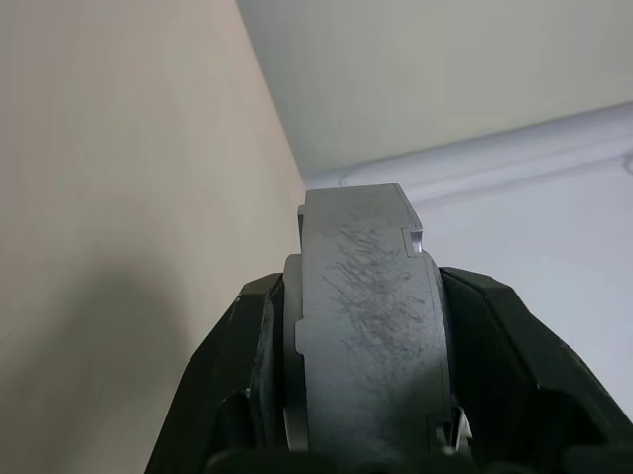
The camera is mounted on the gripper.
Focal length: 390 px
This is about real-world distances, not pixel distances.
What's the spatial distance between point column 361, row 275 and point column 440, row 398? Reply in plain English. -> About 0.028 m, straight-line.
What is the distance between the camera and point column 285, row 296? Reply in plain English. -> 0.088 m from the camera.
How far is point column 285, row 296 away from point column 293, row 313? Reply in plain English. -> 0.006 m or so.
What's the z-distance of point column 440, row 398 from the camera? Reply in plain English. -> Around 0.070 m.
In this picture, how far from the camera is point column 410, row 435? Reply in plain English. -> Roughly 0.070 m.
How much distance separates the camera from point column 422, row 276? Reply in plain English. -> Estimated at 0.084 m.
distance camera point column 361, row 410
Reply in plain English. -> 0.071 m from the camera.
